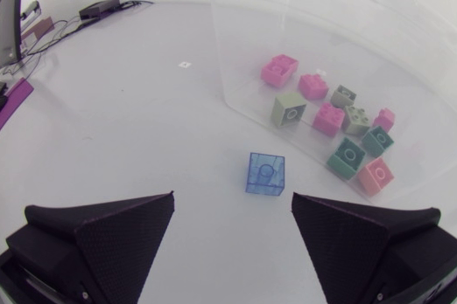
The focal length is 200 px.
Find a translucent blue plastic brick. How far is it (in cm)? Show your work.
Pixel: (265, 173)
Edge pixels: (248, 172), (283, 176)
Size in pixels = √((283 - 248)² + (176 - 172)²) = 35 px
Physical size ≈ 3.1 cm
Depth = focal length × physical size / size in pixels = 200 × 3.1 / 35 = 17.7 cm
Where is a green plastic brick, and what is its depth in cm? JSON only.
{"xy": [345, 160], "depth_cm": 17.1}
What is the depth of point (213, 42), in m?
0.35
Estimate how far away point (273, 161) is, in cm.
17.5
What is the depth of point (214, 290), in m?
0.13
